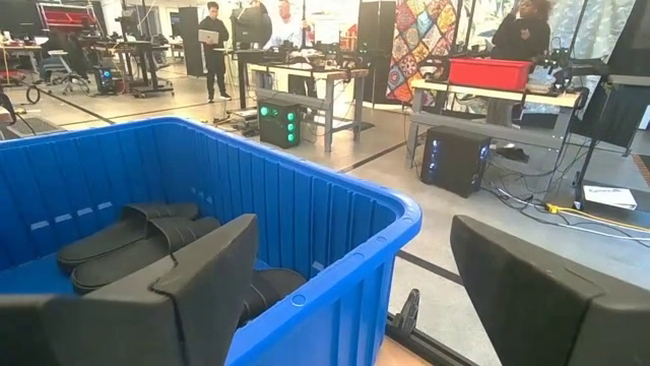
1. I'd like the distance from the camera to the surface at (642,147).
~3.70 metres.
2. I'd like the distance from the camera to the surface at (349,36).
~4.54 metres.
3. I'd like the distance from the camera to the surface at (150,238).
~0.54 metres.
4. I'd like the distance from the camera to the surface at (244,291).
~0.10 metres.
